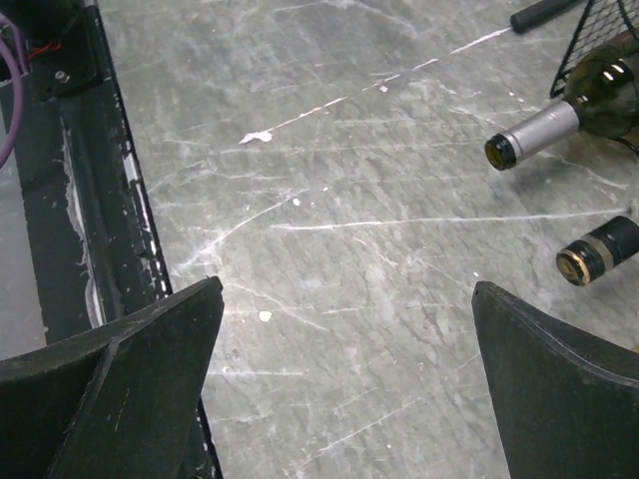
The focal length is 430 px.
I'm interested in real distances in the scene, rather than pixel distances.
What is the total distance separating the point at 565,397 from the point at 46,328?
448 millimetres

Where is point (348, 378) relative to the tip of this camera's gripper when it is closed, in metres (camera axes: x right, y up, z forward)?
(0.015, -0.094, 0.200)

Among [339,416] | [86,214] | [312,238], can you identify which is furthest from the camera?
[86,214]

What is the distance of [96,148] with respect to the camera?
46.9 cm

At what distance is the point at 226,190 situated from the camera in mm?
424

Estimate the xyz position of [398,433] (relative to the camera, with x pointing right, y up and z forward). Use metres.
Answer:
(0.061, -0.150, 0.329)

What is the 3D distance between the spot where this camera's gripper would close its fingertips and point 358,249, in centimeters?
23.2

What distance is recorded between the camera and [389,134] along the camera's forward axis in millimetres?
407

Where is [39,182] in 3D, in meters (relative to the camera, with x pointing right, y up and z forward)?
(-0.283, 0.058, 0.466)

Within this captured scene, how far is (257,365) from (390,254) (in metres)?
0.146

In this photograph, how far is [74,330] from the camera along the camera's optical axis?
40.7 centimetres

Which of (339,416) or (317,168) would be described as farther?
(317,168)

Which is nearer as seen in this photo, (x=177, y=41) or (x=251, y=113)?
(x=251, y=113)

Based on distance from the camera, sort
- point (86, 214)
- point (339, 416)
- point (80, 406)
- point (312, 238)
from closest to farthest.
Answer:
1. point (80, 406)
2. point (339, 416)
3. point (312, 238)
4. point (86, 214)

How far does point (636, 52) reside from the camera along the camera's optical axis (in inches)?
11.87

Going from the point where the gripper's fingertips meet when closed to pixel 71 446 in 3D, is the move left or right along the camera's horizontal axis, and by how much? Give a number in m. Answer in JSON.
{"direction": "left", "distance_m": 0.051}

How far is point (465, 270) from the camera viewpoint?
1.163 feet

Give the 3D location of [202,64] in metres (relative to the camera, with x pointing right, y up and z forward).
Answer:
(-0.125, 0.188, 0.477)

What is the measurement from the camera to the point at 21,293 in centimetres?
43.2

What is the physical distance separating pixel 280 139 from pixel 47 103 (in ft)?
0.886

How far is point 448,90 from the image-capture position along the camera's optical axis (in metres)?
0.408

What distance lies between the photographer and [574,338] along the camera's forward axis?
8.8cm

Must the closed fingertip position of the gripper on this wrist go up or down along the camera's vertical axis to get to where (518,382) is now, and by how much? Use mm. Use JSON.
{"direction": "down", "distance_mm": 17}

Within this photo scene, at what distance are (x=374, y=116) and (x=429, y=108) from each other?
5.3 centimetres

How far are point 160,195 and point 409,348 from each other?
0.913 ft

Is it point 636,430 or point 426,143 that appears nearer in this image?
point 636,430

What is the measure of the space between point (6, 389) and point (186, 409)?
0.066m
